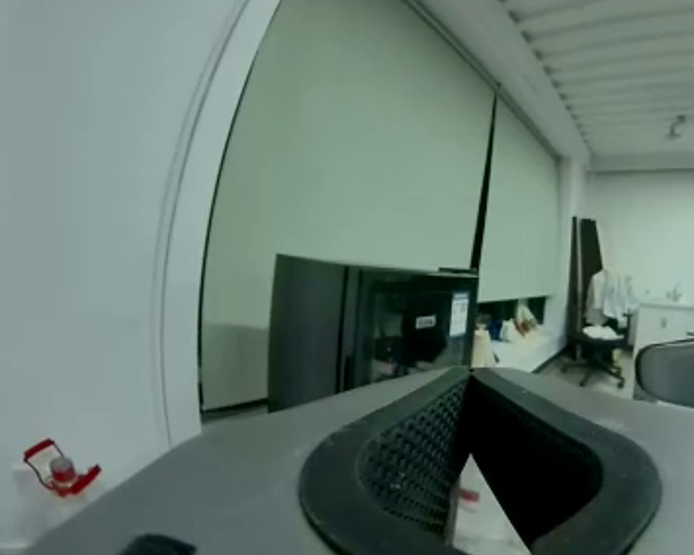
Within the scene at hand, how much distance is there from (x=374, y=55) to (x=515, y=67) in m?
1.30

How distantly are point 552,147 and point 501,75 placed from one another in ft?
4.97

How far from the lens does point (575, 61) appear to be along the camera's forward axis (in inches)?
61.80

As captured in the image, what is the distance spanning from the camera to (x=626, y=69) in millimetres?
1352

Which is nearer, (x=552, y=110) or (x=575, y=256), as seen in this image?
(x=552, y=110)

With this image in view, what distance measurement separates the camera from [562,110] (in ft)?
7.32

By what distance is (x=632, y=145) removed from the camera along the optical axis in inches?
93.96

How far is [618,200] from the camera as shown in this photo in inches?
112.55

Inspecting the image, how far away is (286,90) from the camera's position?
1.11 meters

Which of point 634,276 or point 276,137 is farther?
point 634,276

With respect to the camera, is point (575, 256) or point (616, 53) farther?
point (575, 256)

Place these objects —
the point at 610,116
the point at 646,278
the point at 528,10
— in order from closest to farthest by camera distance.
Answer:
1. the point at 528,10
2. the point at 610,116
3. the point at 646,278

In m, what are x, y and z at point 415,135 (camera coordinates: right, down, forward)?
(0.353, -0.811, 1.542)

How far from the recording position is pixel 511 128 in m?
2.13

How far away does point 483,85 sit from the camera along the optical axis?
185.3cm

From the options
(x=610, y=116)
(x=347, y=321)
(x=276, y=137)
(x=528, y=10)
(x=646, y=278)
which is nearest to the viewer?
(x=347, y=321)

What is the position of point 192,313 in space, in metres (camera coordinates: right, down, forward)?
(-0.471, 0.115, 0.938)

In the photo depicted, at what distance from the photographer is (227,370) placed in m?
1.14

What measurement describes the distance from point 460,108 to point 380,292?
5.932 ft

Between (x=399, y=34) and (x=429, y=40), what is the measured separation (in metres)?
0.28

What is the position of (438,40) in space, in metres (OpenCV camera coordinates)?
(0.492, -1.572, 1.515)

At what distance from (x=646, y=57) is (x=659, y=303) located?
3073 mm

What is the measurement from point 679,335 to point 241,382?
4476mm
